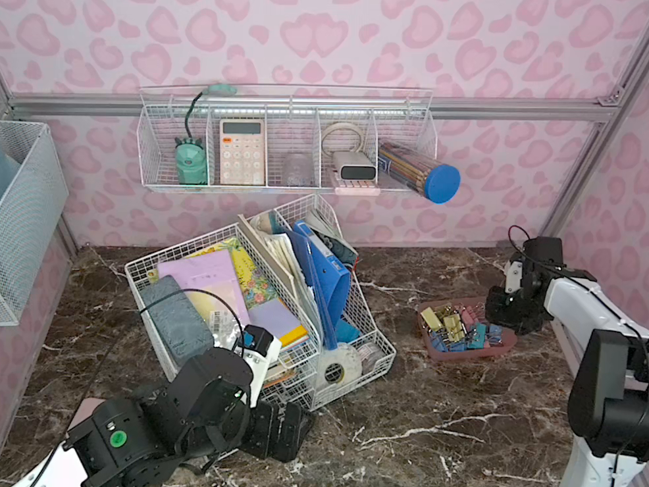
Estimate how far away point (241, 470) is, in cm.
88.3
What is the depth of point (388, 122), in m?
0.981
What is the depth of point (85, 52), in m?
0.908
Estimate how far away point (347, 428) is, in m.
0.934
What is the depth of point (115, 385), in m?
0.994
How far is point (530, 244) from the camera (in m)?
0.848
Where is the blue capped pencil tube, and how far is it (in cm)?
(440, 183), 84.7 cm
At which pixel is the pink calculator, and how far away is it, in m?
(241, 141), 0.963 m
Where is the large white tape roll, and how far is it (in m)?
(350, 361), 0.949 m
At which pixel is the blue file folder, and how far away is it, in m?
(327, 278), 0.895 m
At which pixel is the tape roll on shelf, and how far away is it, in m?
(335, 126), 0.972 m
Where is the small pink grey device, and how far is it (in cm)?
(354, 172), 90.8 cm
